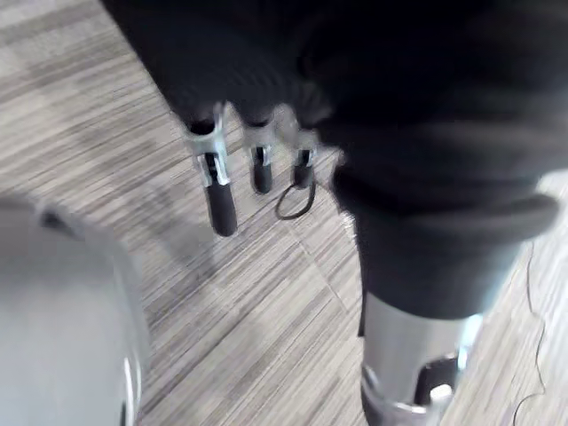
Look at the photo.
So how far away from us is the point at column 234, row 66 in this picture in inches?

2.9

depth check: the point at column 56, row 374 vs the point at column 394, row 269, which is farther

point at column 56, row 374

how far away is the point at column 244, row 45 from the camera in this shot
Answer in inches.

2.6

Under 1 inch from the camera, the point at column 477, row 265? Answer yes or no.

No.

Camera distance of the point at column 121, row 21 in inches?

2.8

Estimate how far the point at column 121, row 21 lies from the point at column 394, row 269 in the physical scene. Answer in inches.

3.8

